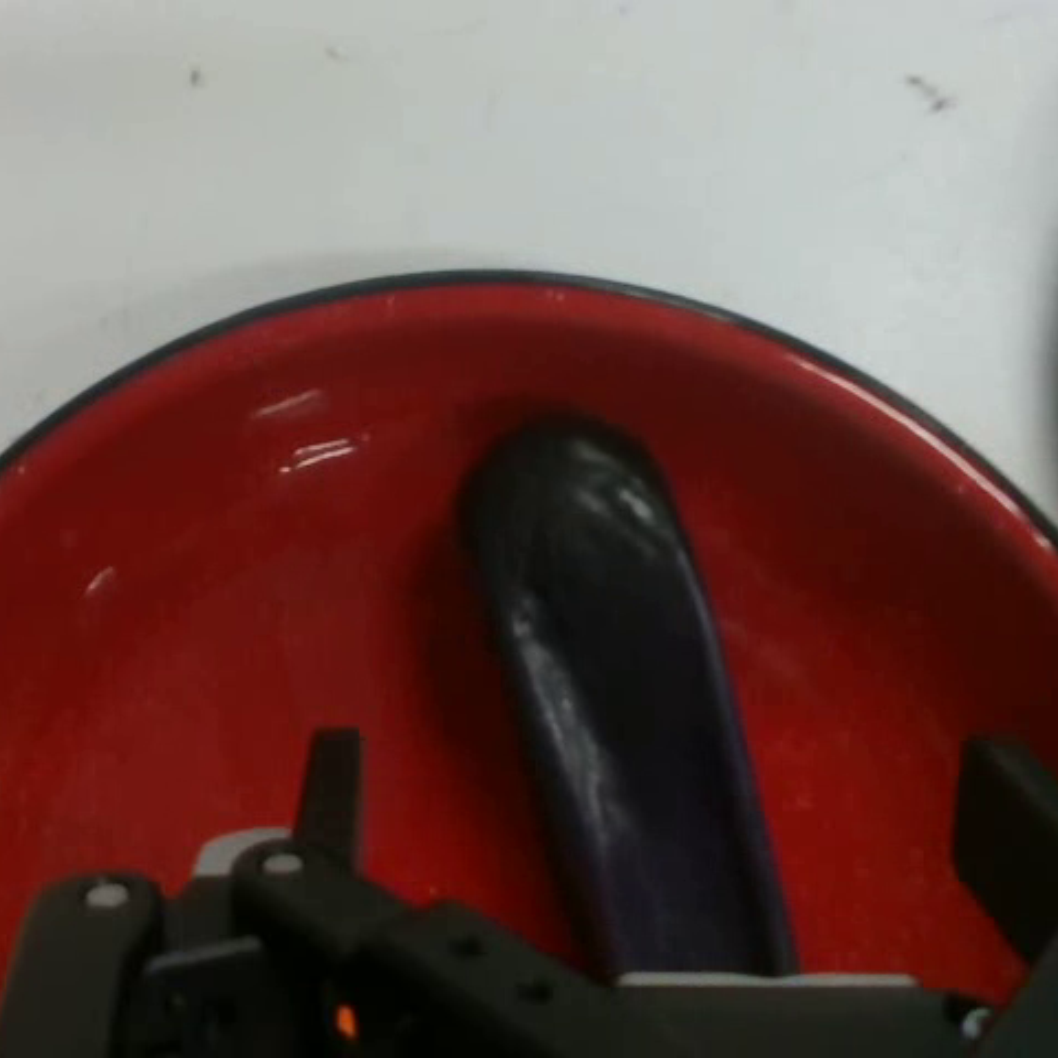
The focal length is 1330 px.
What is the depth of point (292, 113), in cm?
28.5
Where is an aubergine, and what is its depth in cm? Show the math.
Location: (618, 686)
Edges: (525, 737), (729, 680)
Apparent span = sqrt((729 - 525)^2 + (737 - 680)^2) = 212 px
Actual span ≈ 3.5 cm
Depth = focal length * actual span / apparent span = 1330 * 3.5 / 212 = 22.0 cm
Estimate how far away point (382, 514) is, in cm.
26.0
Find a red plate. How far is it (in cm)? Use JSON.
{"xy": [54, 704], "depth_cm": 25.4}
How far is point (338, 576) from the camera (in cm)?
26.0
